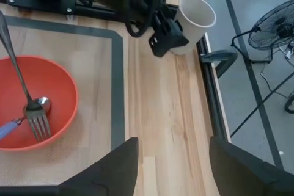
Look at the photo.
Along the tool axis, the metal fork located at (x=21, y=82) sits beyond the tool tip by 19.8 cm.
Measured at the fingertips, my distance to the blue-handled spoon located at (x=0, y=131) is 26.5 cm.
